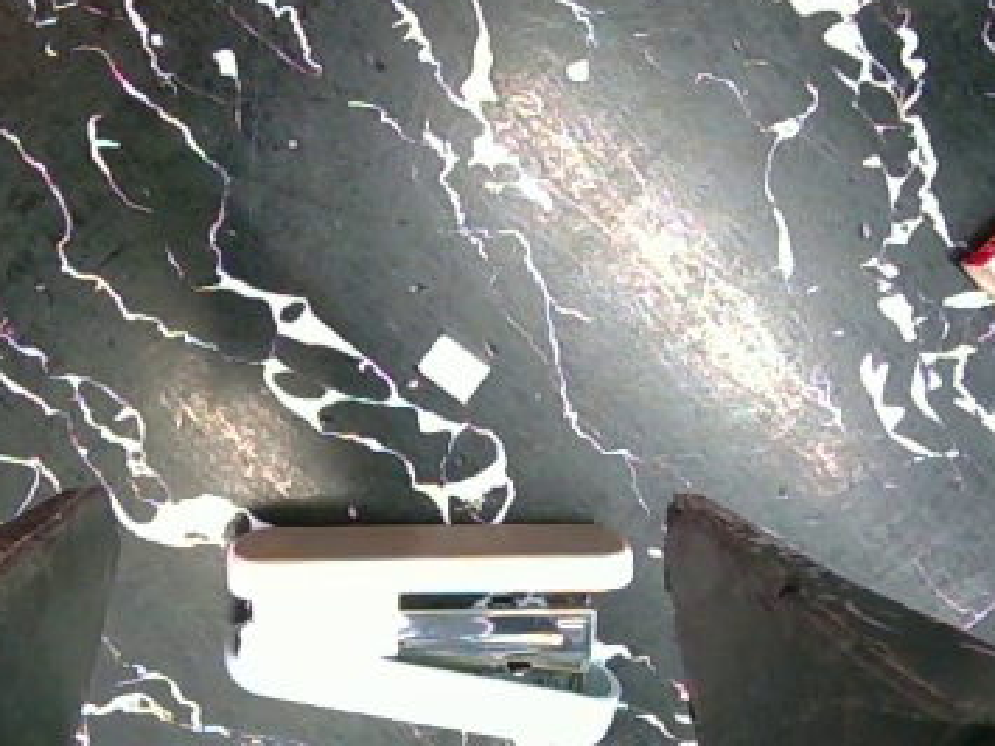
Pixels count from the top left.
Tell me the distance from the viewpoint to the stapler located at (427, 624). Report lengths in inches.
11.1in
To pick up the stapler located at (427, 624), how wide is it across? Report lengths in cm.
5.1cm
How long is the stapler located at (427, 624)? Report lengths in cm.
9.4cm
